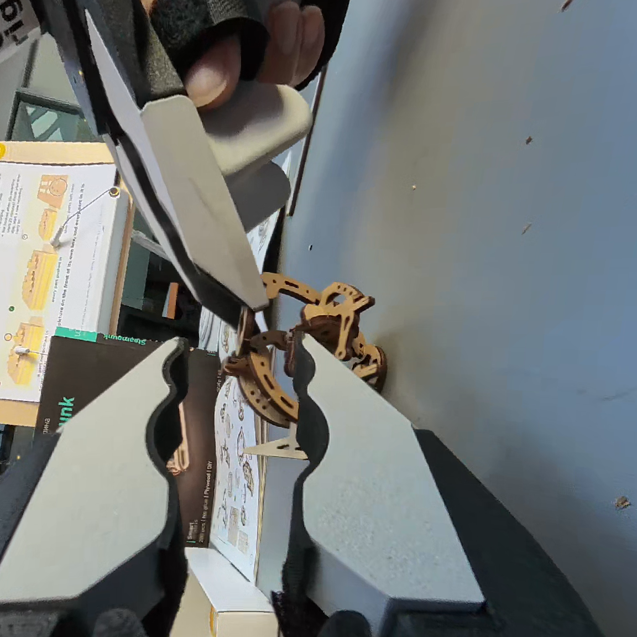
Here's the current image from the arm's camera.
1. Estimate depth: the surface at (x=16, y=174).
I'd say 50.5 centimeters.
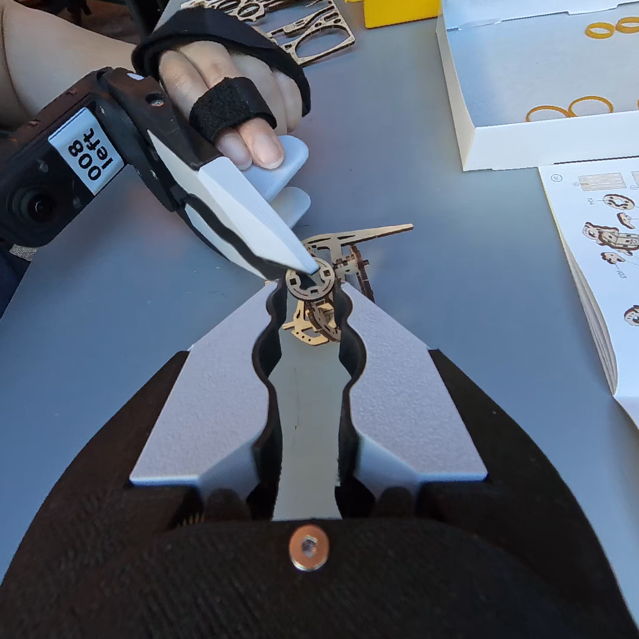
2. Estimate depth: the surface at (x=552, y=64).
I'd say 26.9 centimeters.
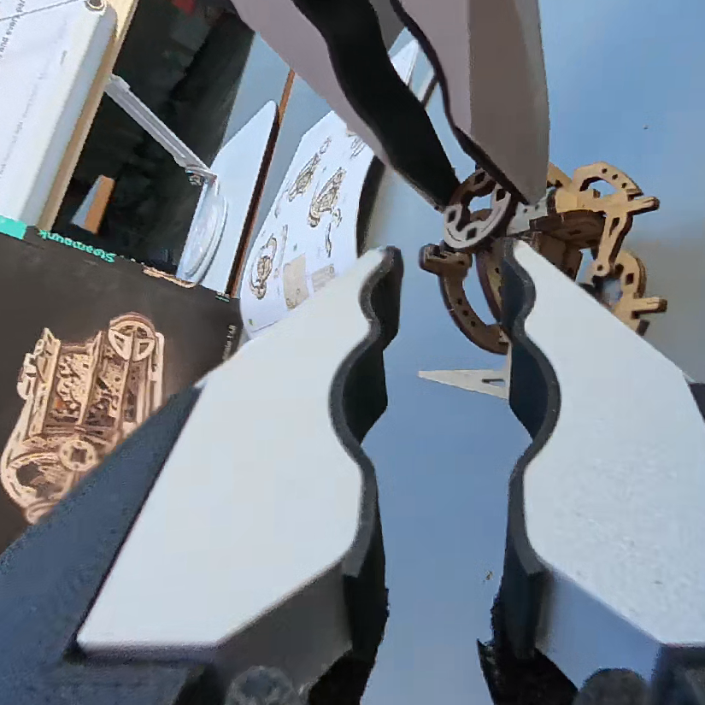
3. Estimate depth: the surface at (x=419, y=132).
I'd say 15.5 centimeters.
